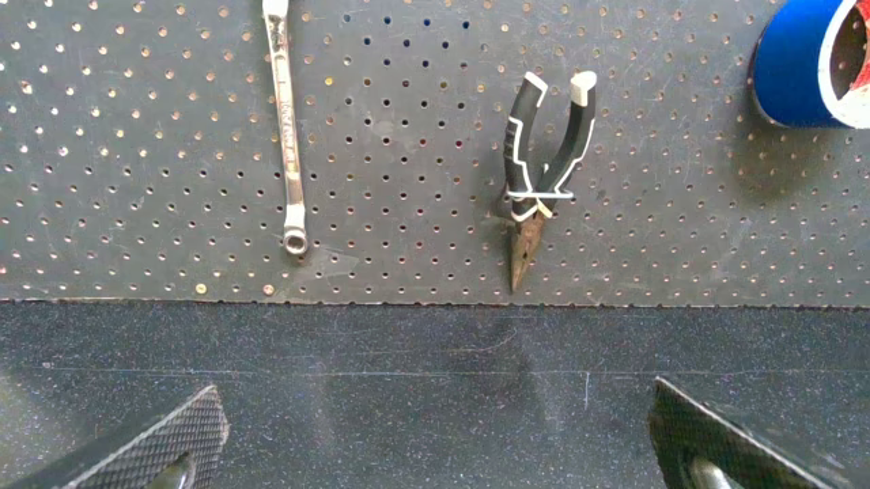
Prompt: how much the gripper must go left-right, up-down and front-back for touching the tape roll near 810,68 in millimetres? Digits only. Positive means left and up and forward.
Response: [-228, 51, 243]

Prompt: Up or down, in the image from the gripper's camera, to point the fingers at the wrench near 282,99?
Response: up

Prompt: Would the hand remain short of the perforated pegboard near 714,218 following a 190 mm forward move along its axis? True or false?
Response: True.

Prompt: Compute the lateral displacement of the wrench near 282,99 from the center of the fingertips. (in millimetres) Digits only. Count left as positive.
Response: 109

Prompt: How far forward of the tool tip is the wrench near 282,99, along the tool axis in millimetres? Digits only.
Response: 223

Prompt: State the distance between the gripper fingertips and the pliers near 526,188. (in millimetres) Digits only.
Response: 218

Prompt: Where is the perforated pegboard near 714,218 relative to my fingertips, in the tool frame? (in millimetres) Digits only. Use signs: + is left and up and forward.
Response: [-212, -61, 264]

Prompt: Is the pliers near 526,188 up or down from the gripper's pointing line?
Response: down

